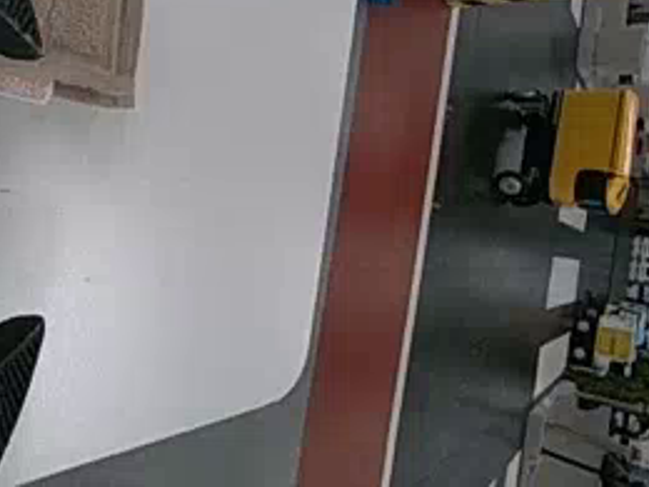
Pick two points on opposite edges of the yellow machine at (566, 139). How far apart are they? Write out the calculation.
True size ≈ 72.9 cm
Opposite edges: (560, 203), (572, 91)
Size in the image = sqrt((572 - 560)^2 + (203 - 91)^2) = 113 px
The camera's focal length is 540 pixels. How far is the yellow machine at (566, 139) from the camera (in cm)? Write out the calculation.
Distance from the camera = focal length * true size / size in the image = 540 * 72.9 / 113 = 348.4 cm
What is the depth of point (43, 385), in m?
0.267
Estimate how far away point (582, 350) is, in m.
7.342
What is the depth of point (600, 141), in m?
3.297
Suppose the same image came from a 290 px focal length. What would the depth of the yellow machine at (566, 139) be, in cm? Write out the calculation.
Distance from the camera = focal length * true size / size in the image = 290 * 72.9 / 113 = 187.1 cm
